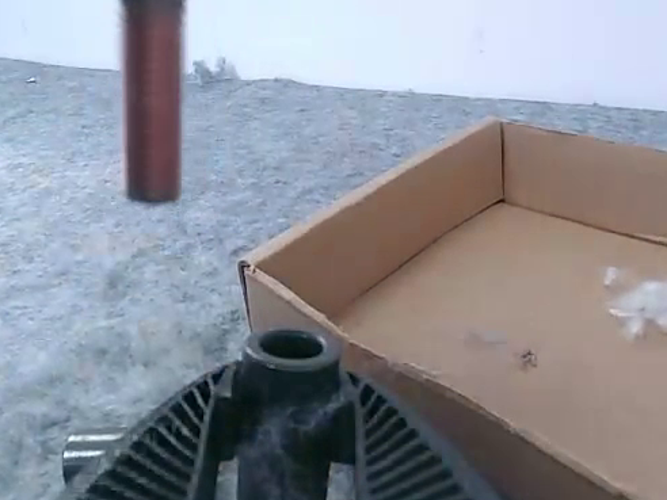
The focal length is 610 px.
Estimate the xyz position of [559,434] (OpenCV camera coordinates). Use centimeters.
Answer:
(6.4, 5.2, 17.3)

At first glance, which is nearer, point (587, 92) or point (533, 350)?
point (533, 350)

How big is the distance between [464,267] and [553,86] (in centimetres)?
21.9

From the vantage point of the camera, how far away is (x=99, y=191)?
0.340 metres

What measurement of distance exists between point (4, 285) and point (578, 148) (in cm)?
25.1

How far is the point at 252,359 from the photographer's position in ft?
0.363

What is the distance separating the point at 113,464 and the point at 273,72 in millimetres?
441

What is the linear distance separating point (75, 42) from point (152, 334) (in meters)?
0.452

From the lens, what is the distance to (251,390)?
0.111 m

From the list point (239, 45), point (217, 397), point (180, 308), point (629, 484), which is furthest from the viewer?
point (239, 45)

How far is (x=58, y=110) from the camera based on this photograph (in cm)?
47.9

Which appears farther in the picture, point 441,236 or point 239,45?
point 239,45

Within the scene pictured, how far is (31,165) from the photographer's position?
0.382 metres

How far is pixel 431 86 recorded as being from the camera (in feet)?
1.452

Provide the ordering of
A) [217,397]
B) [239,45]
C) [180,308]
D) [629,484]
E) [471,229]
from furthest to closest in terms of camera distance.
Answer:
[239,45] → [471,229] → [180,308] → [629,484] → [217,397]

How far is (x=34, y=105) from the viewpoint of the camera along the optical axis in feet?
1.628

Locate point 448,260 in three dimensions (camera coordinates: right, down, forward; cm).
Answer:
(4.6, 0.4, 24.6)

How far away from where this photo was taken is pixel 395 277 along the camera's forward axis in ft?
0.783

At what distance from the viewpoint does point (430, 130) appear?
37.9 centimetres

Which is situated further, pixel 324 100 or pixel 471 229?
pixel 324 100

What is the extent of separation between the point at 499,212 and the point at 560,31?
0.174 metres

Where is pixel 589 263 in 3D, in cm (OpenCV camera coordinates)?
(9.9, 0.5, 23.9)

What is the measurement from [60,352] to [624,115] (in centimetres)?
33.9
